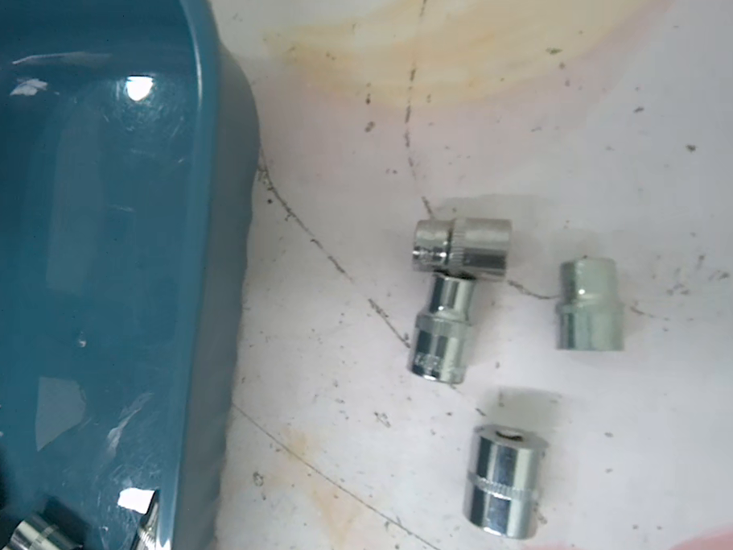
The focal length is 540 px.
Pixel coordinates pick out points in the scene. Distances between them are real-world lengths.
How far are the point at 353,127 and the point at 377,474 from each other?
10.9 cm

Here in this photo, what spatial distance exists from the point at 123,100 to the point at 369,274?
113 mm

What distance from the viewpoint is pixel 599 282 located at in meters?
0.168

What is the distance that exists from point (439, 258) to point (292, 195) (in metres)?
0.055

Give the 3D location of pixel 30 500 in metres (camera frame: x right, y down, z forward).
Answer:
(-0.150, 0.095, 0.209)

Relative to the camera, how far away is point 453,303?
17.2cm

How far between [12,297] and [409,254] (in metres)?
0.168

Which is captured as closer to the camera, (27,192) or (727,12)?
(727,12)

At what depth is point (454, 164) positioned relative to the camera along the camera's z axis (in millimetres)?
184

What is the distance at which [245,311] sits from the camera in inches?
7.67

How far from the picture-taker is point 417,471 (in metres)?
0.186

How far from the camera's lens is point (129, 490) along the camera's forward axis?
7.87 inches

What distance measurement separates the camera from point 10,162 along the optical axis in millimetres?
206

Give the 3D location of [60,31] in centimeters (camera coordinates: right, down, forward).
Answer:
(-11.5, -8.8, 19.0)

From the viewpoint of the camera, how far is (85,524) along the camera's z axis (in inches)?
8.03

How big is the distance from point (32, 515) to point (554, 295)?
0.215 m

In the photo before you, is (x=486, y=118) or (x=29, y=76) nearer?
(x=486, y=118)

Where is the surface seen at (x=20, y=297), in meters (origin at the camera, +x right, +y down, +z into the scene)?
(-0.150, 0.008, 0.208)

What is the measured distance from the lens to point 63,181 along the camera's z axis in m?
0.203

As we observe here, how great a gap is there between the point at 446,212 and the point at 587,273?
4.2 cm
